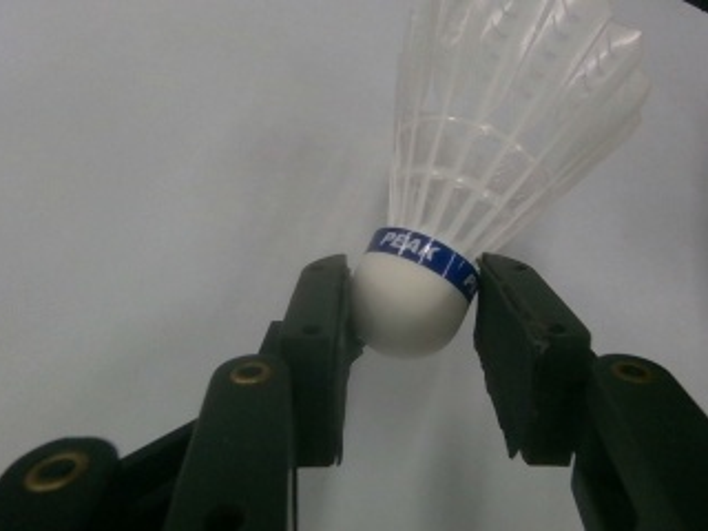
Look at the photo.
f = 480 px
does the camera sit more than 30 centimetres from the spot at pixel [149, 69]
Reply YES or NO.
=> NO
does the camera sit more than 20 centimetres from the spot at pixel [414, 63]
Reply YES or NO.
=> NO
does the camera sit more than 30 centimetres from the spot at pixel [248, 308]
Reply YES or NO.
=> NO
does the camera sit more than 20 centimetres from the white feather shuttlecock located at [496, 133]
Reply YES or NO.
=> NO
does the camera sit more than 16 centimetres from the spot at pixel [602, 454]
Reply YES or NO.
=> NO
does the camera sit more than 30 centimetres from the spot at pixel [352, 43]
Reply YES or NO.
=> NO
